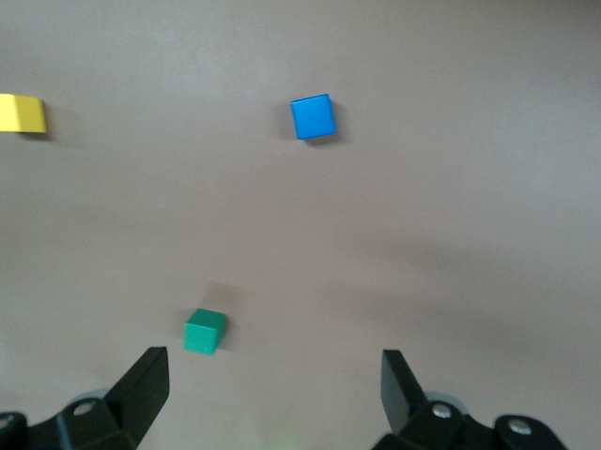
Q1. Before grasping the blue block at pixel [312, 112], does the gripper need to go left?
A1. No

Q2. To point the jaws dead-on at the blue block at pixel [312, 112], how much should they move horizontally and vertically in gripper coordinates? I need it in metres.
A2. 0.026 m to the right, 0.169 m up

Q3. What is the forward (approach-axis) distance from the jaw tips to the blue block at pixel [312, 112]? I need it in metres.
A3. 0.321 m

